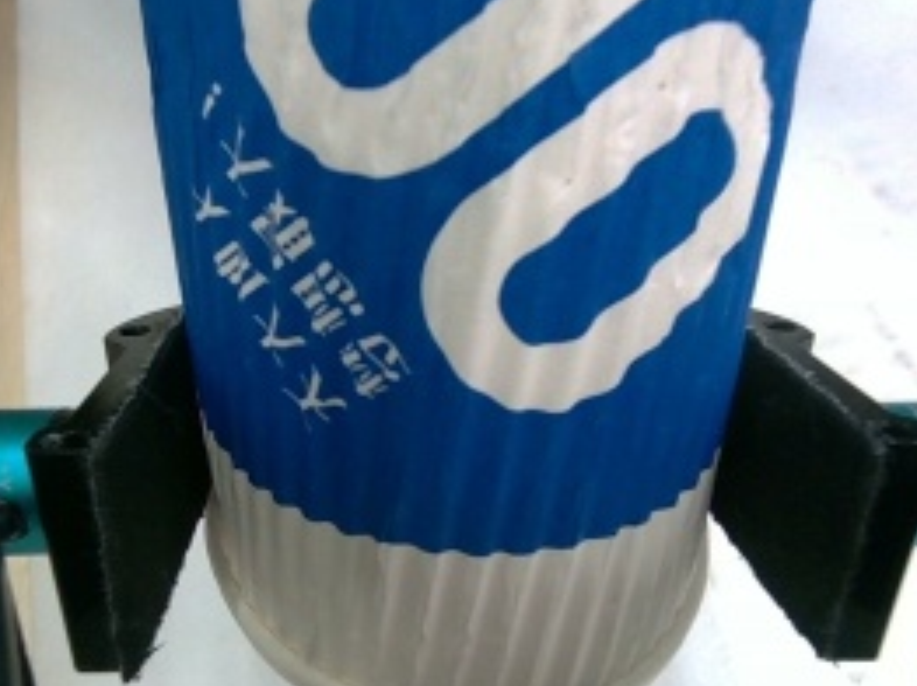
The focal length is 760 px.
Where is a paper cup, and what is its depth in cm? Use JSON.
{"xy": [474, 155], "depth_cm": 6.2}
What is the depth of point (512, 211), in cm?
6.4
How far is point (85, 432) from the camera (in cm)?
7.9
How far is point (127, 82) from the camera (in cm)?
25.7
